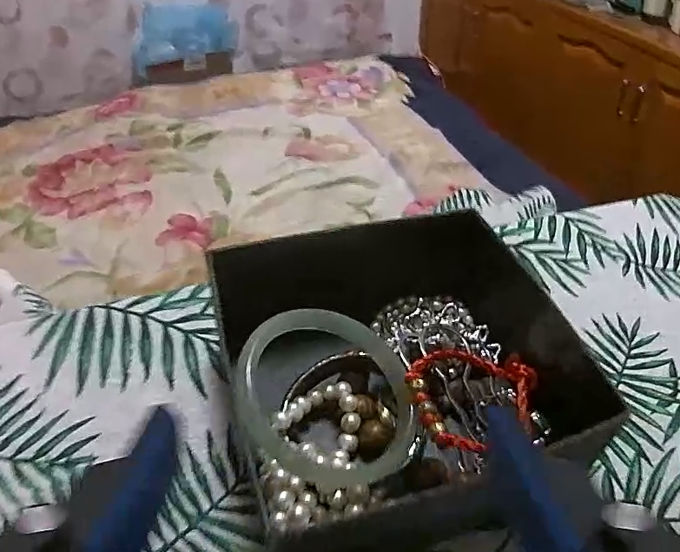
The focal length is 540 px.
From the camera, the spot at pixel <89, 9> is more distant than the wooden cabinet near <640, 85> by 40.4 cm.
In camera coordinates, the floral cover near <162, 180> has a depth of 93.5 cm.
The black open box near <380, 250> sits 24.4 cm from the camera.
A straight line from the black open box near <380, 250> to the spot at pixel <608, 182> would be 139.2 cm long.
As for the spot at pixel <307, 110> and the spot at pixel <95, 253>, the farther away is the spot at pixel <307, 110>.
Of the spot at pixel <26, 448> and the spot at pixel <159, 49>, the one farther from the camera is the spot at pixel <159, 49>.
